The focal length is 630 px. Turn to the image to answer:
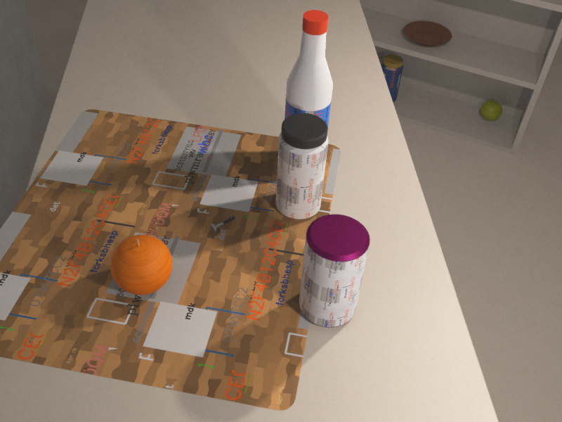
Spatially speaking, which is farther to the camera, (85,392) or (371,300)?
(371,300)

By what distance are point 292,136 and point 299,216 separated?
126mm

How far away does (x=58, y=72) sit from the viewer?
2.162 m

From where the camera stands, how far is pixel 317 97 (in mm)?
792

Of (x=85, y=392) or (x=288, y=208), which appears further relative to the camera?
(x=288, y=208)

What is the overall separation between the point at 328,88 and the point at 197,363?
1.225 feet

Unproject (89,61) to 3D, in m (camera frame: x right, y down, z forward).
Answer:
(-0.329, -0.256, 1.076)

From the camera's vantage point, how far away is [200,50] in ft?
3.664

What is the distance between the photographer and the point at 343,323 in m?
0.705

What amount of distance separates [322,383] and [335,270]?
0.408 ft

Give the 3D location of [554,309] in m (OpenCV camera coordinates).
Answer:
(0.666, 0.240, 1.526)

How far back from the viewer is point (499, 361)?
1415mm

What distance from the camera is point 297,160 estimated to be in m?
0.751

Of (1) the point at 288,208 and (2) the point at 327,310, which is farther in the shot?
(1) the point at 288,208

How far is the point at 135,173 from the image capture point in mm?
878

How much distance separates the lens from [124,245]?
701 mm

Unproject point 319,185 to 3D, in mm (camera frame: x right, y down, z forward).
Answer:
(49, -32, 794)

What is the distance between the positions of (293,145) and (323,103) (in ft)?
0.316

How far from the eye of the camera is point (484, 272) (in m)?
1.601

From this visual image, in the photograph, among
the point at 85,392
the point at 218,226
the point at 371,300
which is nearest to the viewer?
the point at 85,392

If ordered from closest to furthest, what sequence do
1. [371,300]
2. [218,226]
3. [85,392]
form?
[85,392] < [371,300] < [218,226]

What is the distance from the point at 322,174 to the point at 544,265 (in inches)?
42.14

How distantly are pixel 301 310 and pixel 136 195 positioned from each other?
0.944 ft
